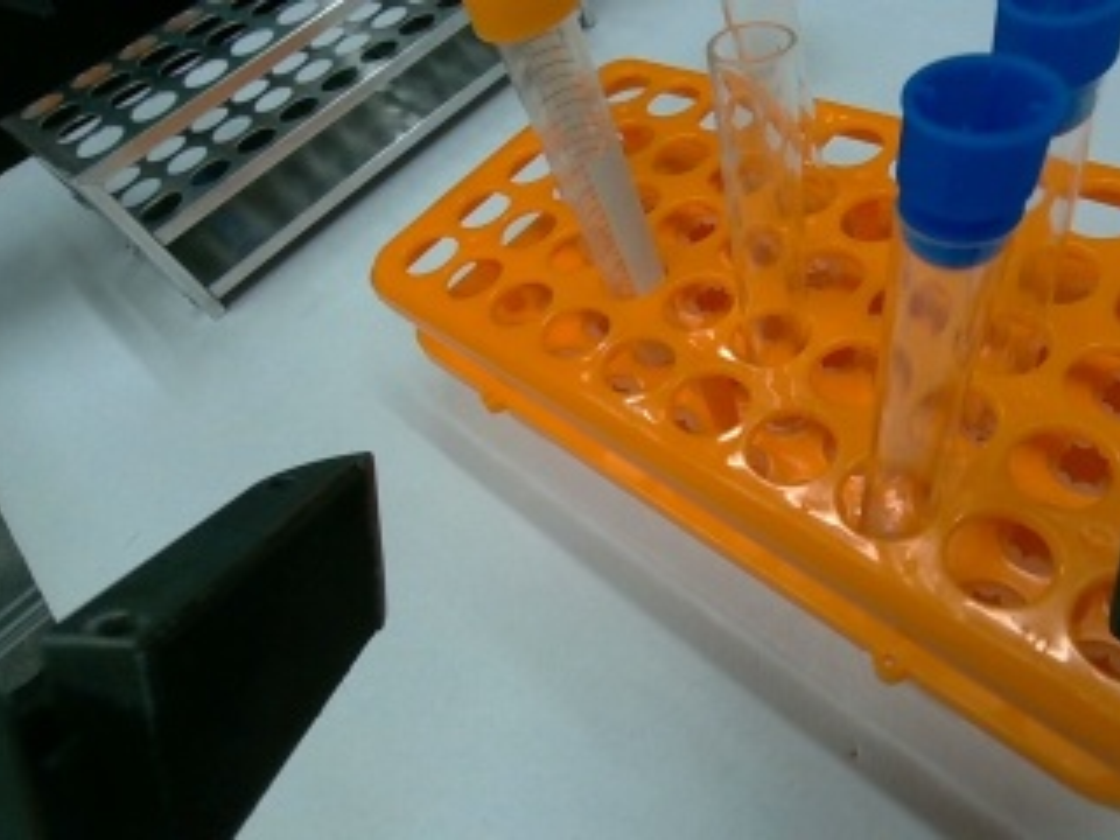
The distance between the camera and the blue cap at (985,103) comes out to 9 cm.
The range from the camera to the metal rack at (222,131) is 33 cm.
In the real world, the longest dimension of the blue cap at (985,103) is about 2 cm.
